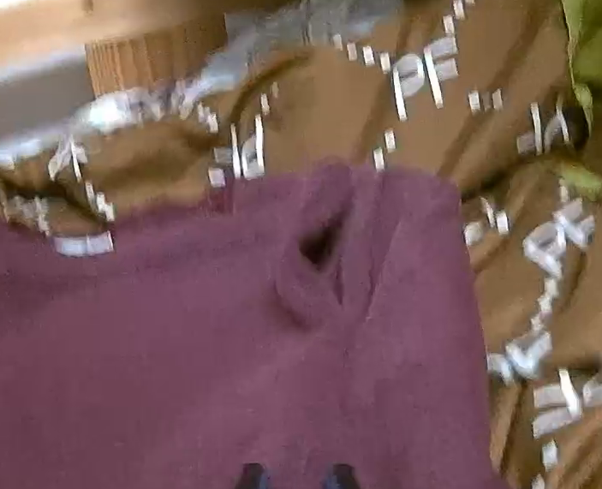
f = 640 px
| farther of the spot at pixel column 322, row 358 and the spot at pixel column 540, row 116 | The spot at pixel column 540, row 116 |
| the spot at pixel column 383, row 142 camera distance | 0.284 metres |
| estimated 3D distance, the spot at pixel column 296, row 206 to the spot at pixel column 432, row 192 | 0.052 metres |
| distance the spot at pixel column 383, row 142 to the spot at pixel column 540, row 116 | 0.071 metres |
